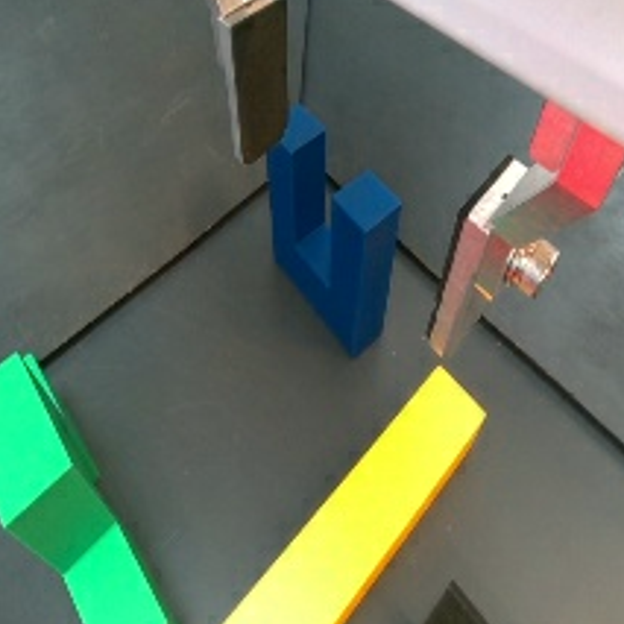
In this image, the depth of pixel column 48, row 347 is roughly 0.333 m.
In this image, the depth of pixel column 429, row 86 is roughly 0.372 m.
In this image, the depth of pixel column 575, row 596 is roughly 0.264 m.
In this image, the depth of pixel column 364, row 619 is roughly 0.259 m.
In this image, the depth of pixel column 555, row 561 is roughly 0.274 m.
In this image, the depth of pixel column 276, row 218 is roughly 0.350 m.
